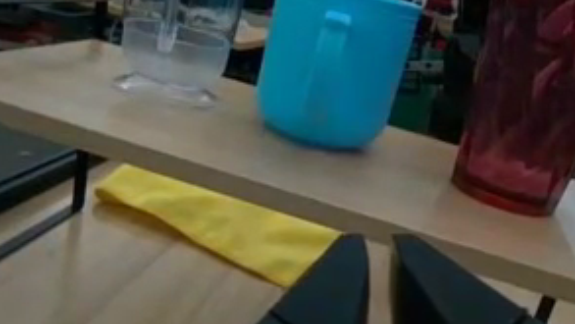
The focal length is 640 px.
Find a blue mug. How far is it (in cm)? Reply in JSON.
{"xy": [342, 26], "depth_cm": 33.7}
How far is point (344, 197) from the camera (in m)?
0.304
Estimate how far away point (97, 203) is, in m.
0.561
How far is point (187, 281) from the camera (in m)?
0.478
